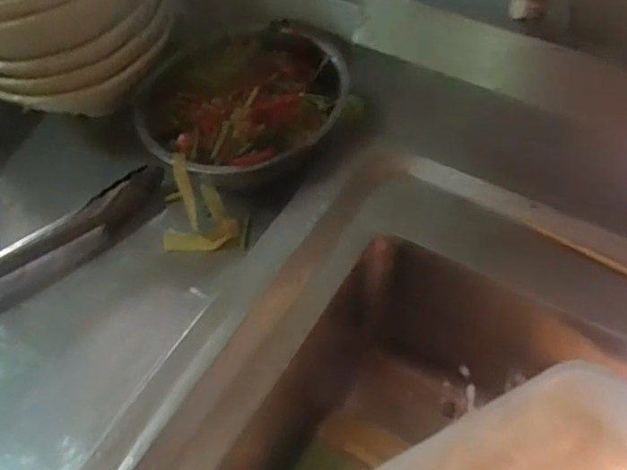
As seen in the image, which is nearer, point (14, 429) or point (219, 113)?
point (14, 429)

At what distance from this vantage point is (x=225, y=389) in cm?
41.8

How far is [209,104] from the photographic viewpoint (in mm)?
536

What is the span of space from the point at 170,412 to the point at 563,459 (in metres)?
0.292

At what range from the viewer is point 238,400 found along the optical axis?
417 mm

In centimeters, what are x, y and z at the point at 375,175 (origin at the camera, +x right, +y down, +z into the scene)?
(5.6, -5.4, 51.8)

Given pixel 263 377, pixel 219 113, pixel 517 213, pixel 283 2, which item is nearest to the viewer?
pixel 263 377

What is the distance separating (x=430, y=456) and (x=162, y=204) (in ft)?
1.083

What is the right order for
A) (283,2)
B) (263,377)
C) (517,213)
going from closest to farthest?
(263,377) → (517,213) → (283,2)

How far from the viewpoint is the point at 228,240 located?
0.517m

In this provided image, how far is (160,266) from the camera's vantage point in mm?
510

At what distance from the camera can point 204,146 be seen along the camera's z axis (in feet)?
1.710

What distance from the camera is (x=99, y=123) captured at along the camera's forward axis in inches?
24.22

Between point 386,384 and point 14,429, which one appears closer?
point 14,429

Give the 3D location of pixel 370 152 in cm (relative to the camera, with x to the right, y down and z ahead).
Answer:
(5.3, -7.6, 52.7)

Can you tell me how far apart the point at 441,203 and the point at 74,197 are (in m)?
0.380

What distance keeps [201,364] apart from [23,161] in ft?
1.083

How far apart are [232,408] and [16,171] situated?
1.188 feet

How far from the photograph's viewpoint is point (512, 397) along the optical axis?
1.494ft

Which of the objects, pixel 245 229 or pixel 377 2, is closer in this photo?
pixel 377 2

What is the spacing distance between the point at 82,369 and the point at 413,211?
1.015 feet

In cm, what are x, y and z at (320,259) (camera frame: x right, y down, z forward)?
(0.6, 2.0, 47.1)

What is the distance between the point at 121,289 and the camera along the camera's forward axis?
496 mm
